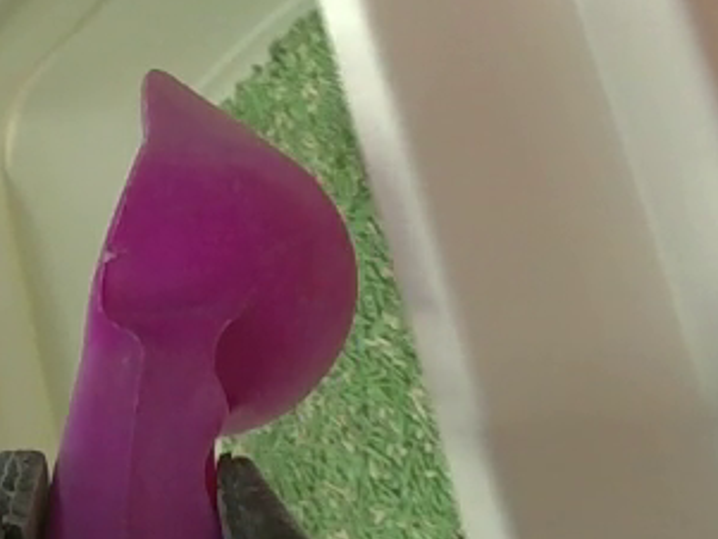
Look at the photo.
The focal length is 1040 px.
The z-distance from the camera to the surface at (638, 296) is 214 mm.
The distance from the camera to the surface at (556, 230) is 207 mm.
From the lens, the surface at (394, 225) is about 193 mm away.
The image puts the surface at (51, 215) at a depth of 417 mm.
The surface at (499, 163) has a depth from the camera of 203 mm.
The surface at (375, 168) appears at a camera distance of 196 mm.
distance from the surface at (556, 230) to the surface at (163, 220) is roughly 78 mm
